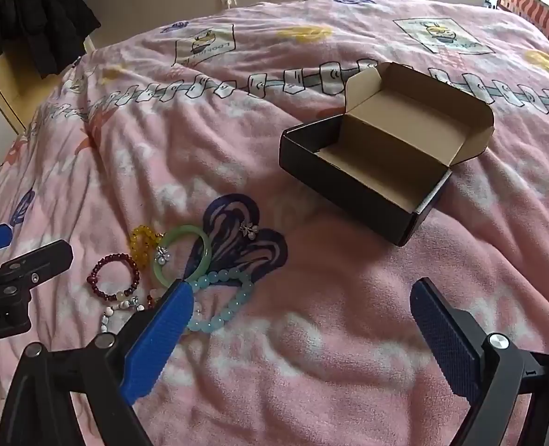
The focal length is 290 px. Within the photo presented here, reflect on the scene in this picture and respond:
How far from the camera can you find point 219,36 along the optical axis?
0.579 meters

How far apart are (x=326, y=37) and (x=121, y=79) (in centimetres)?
51.1

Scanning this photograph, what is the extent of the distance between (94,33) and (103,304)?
2.298 metres

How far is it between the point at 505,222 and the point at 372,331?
176 mm

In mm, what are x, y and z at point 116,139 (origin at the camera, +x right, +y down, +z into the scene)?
(-271, -134, 416)

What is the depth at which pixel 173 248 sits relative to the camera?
0.309 m

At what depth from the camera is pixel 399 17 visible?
1.597 feet

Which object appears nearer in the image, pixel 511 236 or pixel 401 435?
pixel 401 435

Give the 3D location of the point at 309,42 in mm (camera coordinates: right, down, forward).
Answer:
(57, -319, 430)

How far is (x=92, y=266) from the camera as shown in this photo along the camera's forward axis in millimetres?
306

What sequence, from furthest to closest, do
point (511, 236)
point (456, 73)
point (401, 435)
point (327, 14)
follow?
point (327, 14)
point (456, 73)
point (511, 236)
point (401, 435)

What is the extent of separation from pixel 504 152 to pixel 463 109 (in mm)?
76

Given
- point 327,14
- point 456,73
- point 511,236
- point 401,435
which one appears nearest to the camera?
point 401,435

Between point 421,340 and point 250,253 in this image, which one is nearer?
point 421,340

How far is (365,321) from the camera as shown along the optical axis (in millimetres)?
217

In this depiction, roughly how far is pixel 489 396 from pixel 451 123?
33.8 cm

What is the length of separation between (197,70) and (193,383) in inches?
22.29

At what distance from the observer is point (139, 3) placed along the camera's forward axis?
1340 millimetres

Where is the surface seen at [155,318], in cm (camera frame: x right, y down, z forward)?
(-4.2, 3.4, 9.0)

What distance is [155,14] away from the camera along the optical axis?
1.418 metres

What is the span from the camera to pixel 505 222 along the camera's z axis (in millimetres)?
220

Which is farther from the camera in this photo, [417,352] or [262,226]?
[262,226]

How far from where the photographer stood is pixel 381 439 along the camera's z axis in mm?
163
